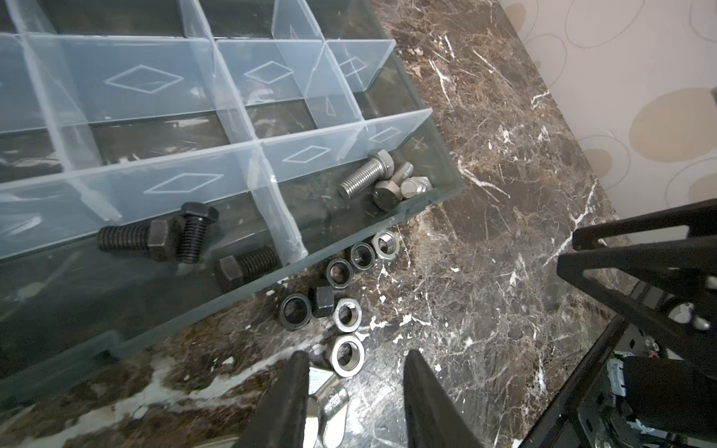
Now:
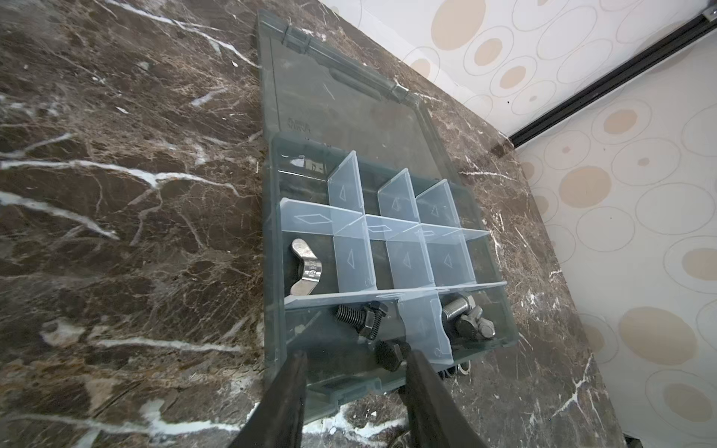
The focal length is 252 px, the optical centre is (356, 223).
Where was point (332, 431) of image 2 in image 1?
[139, 414]
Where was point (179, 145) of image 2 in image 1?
out of view
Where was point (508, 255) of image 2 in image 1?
[463, 89]
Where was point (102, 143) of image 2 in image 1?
out of view
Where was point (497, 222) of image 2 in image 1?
[443, 48]
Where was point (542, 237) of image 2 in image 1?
[518, 56]
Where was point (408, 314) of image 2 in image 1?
[264, 207]
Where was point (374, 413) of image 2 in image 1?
[229, 360]
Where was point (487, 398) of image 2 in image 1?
[440, 276]
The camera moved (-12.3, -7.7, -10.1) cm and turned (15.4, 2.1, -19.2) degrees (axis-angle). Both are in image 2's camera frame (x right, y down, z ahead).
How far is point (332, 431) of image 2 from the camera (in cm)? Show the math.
In image 1: (139, 414)
Lens distortion: small, but non-square pixels can throw off triangulation
Depth by eye: about 19.9 cm
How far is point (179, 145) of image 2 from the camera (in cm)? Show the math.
In image 1: out of view, so can't triangulate
Depth by eye: about 21.0 cm
